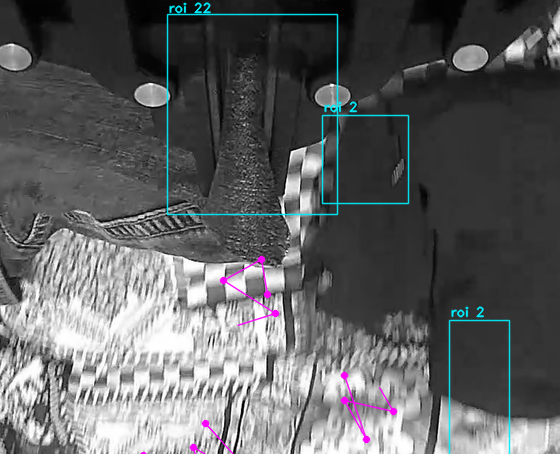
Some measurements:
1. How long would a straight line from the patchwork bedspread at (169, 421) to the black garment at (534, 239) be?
~382 mm
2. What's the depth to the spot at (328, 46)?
~74 mm
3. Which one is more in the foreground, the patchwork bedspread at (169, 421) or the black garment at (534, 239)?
The black garment
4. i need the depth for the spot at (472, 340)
~269 mm
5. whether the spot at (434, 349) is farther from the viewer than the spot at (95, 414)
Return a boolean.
False
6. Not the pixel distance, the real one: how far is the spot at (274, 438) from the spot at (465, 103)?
~361 mm
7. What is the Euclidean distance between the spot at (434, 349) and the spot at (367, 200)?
~131 mm
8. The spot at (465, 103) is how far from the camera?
~197 mm
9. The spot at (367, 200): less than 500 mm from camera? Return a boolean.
True
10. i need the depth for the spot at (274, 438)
~415 mm
